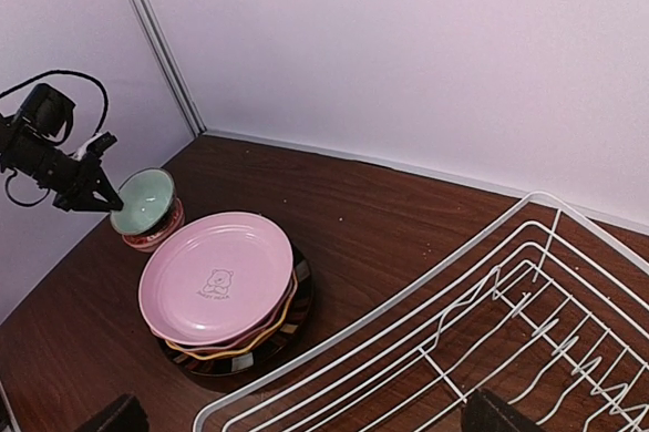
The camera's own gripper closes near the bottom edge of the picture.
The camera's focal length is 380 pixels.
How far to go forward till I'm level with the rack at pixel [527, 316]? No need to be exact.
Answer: ~0.22 metres
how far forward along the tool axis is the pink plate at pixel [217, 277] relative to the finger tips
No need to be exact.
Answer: ~0.33 metres
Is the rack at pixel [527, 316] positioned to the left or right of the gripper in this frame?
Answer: Right
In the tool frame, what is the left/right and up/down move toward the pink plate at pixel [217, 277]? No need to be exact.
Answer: 0.11 metres to the left, then 0.16 metres down
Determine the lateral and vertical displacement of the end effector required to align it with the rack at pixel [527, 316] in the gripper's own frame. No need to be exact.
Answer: 0.25 metres to the right, then 0.16 metres down
